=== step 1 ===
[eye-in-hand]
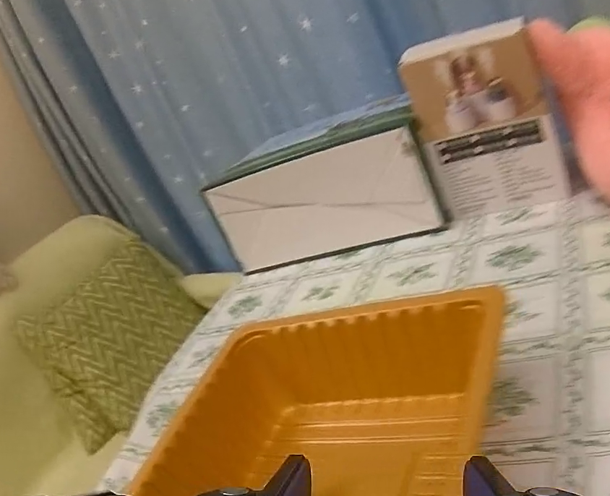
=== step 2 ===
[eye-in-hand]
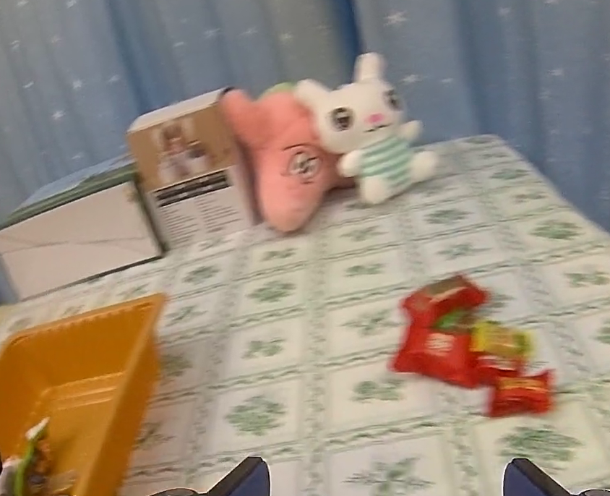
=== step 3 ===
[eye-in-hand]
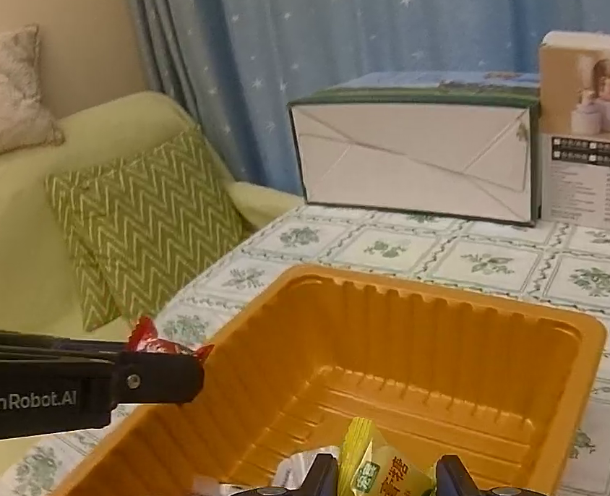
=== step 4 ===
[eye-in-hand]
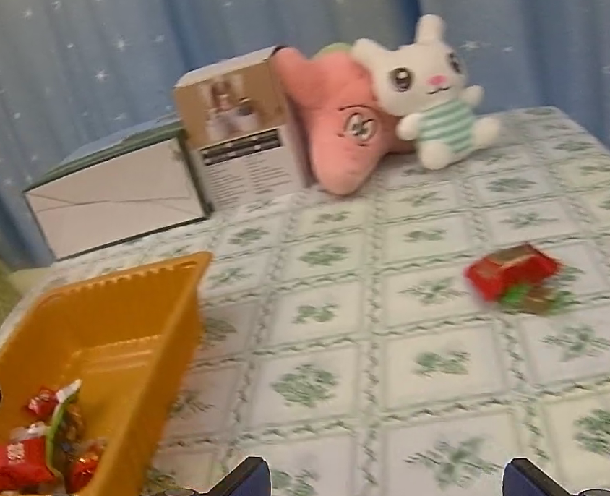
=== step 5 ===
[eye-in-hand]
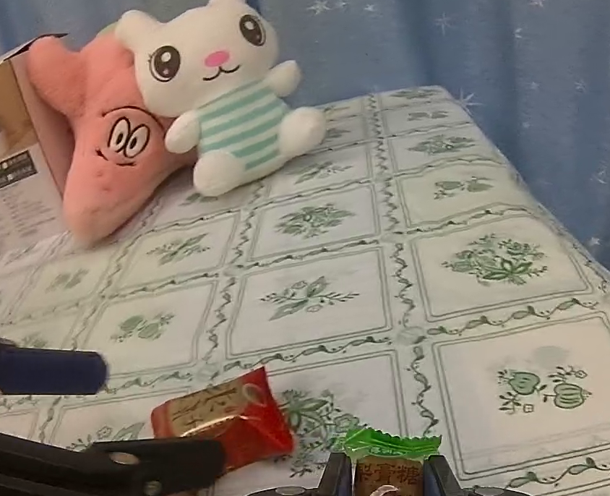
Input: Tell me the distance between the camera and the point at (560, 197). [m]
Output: 0.67 m.
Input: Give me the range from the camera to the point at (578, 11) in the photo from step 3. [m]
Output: 0.68 m.
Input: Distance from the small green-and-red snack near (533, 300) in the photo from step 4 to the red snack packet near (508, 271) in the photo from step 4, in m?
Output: 0.03 m.
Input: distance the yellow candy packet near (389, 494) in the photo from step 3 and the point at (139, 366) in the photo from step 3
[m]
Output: 0.10 m.
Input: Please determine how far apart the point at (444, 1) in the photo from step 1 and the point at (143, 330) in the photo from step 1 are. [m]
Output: 0.95 m.
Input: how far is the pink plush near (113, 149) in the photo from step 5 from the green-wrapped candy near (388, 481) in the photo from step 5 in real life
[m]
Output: 0.41 m.
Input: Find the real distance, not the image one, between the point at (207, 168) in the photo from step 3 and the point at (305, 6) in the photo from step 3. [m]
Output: 0.45 m.
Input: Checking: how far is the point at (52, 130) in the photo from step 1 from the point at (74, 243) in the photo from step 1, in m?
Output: 0.41 m.
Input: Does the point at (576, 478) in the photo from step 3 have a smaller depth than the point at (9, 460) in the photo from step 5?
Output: No.
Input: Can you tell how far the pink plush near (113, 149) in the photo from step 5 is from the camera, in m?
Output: 0.46 m.
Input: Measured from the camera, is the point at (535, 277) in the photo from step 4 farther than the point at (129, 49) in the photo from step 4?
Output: No.
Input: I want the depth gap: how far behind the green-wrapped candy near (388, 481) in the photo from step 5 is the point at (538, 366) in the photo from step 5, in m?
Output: 0.09 m.
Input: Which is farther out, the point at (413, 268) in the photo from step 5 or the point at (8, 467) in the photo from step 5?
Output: The point at (413, 268) in the photo from step 5.
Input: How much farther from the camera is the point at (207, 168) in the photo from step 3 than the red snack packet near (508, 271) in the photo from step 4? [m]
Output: 0.91 m.
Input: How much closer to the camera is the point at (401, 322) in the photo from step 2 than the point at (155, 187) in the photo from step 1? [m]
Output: 1.01 m.
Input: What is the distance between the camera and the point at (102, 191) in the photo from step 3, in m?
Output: 1.18 m.
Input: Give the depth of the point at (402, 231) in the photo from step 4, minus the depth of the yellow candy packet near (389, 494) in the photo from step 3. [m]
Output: 0.41 m.
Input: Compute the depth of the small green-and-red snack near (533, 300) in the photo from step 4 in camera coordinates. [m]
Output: 0.38 m.
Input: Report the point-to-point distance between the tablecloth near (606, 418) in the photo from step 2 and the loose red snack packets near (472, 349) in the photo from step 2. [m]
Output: 0.12 m.
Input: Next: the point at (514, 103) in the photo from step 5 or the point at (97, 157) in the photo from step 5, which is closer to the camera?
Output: The point at (97, 157) in the photo from step 5.
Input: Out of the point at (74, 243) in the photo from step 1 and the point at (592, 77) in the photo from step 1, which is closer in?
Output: The point at (592, 77) in the photo from step 1.
